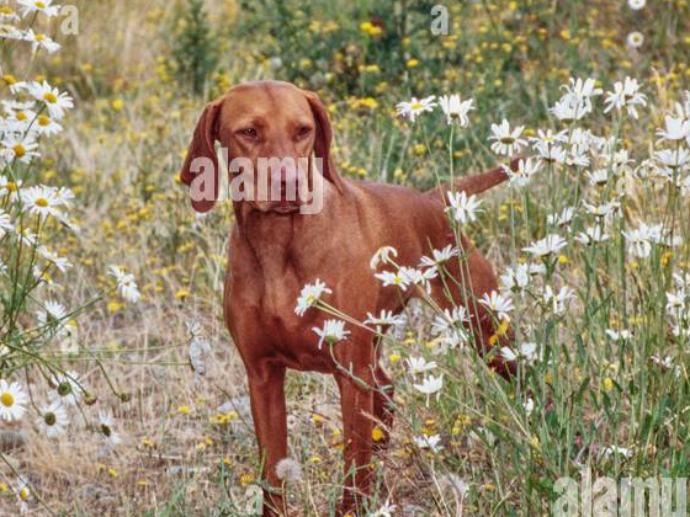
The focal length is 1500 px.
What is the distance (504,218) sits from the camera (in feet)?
15.7

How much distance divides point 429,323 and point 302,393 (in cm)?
47

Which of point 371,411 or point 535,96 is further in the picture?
point 535,96

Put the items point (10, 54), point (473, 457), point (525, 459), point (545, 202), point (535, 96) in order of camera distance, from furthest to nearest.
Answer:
point (10, 54)
point (535, 96)
point (545, 202)
point (473, 457)
point (525, 459)

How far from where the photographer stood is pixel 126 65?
7.39 m

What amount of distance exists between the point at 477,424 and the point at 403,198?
0.54 m

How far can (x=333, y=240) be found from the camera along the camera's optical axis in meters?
3.11

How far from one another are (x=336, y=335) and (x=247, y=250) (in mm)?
337

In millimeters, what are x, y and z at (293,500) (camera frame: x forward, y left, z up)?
(3493, 119, -562)

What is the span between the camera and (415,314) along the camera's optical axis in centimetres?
418

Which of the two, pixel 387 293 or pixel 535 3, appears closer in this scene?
pixel 387 293

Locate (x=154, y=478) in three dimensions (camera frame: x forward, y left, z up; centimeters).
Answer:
(388, 49, -57)

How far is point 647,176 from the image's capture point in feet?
11.4

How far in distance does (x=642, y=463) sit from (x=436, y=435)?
55cm

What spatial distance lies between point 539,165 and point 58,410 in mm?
1619

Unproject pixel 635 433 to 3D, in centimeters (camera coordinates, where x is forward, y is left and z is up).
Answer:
(293, -56, -34)

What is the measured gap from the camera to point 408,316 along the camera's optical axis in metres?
4.37

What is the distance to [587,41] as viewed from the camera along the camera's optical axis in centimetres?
642

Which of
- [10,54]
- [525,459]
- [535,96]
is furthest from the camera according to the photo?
[10,54]

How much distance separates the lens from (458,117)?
3.31 meters

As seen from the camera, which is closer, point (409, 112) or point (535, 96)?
point (409, 112)

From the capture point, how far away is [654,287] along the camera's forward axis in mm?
3106

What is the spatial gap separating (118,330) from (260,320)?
5.92 ft
